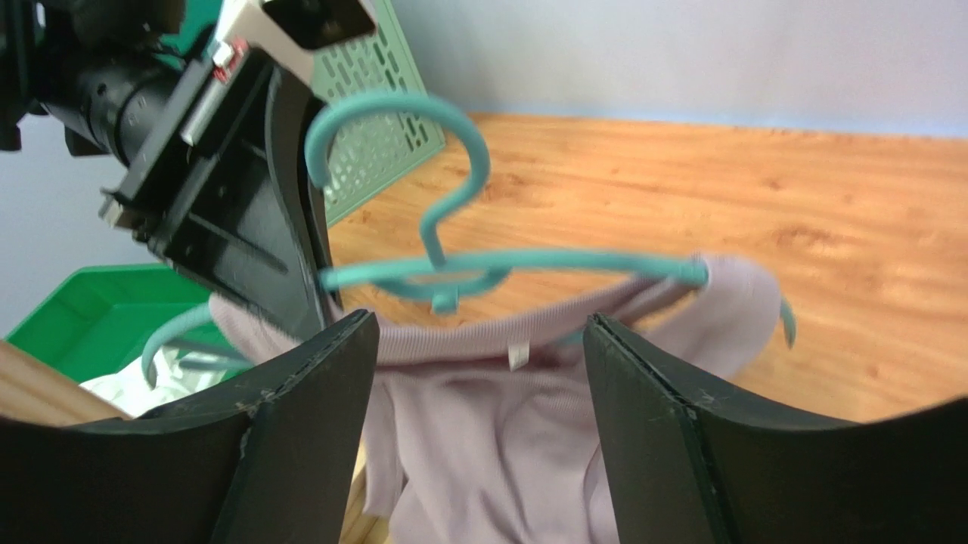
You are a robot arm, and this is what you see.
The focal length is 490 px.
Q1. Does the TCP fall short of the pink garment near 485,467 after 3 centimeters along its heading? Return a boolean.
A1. false

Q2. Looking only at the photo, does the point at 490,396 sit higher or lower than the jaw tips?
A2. lower

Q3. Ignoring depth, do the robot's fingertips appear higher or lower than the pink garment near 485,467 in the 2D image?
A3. higher

